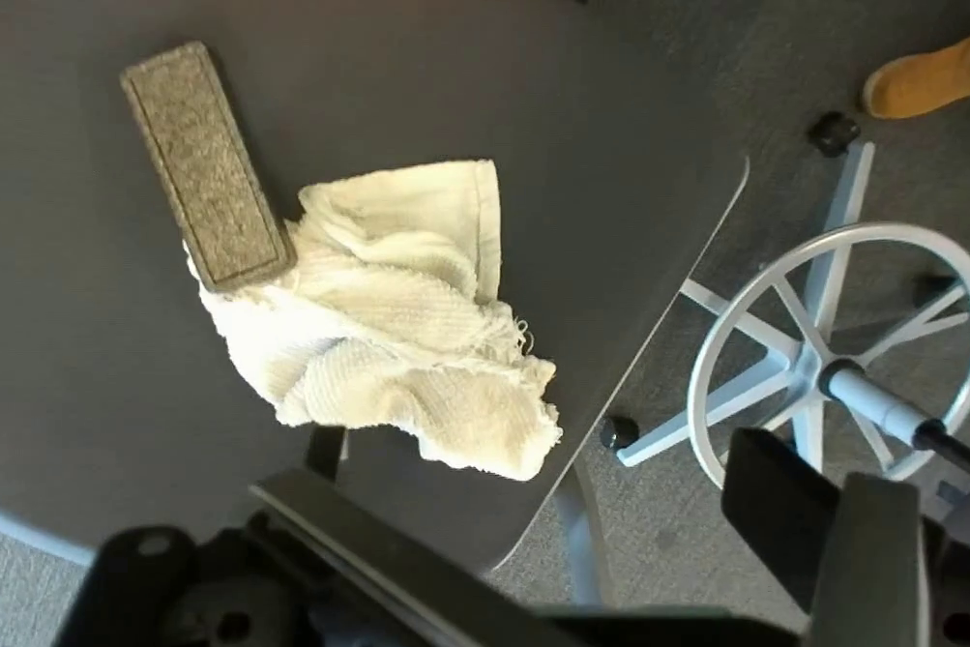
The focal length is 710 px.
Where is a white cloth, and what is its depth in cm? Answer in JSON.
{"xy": [374, 341], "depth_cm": 44.7}
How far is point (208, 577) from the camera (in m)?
0.107
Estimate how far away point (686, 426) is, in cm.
120.8
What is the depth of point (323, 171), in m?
0.422
